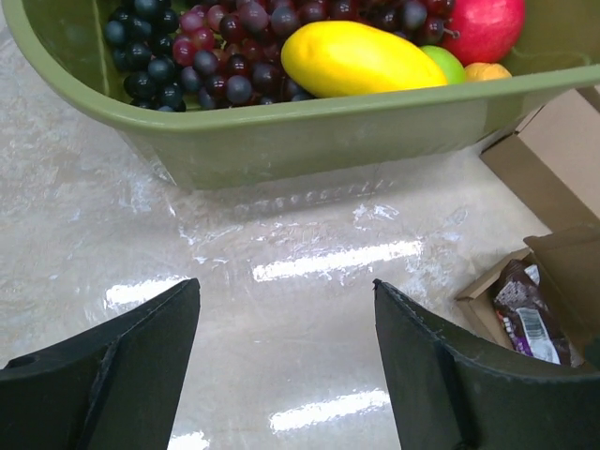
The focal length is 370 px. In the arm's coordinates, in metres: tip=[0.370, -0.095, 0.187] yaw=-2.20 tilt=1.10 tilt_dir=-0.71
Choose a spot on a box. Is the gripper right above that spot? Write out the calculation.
Box: pixel (565, 255)
Going straight down, the gripper lands at: (264, 306)
Gap right in the picture: about 0.255 m
Gap up in the picture: about 0.041 m
Picture right, in the arm's axes = (cos(yaw), sin(yaw)) = (cos(-2.20), sin(-2.20)) = (-0.589, -0.808)
Picture up, in the arm's axes = (-sin(yaw), cos(yaw)) = (0.808, -0.589)
Move = gap right * picture right + gap up * picture up = 0.255 * (-0.589, -0.808) + 0.041 * (0.808, -0.589) = (-0.117, -0.230) m
Target = tip + move = (0.370, -0.095) + (-0.117, -0.230) = (0.253, -0.325) m
Length of the move = sqrt((-0.117)^2 + (-0.230)^2) = 0.258 m
Lined up (within 0.02 m)? 0.258 >= 0.02, so no
